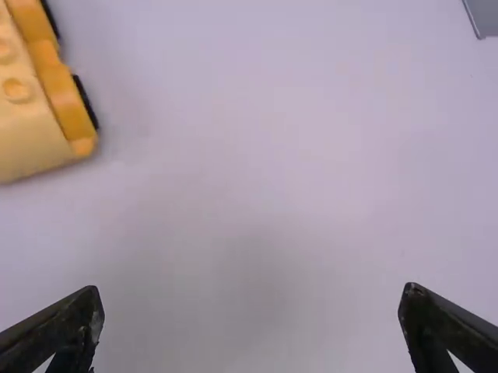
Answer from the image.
* **the yellow car near (38, 101) horizontal side vs hand:** left
* **the yellow car near (38, 101) vertical alignment error from the tool axis, hand camera:** 0.05 m up
* **the yellow car near (38, 101) observed depth:** 0.12 m
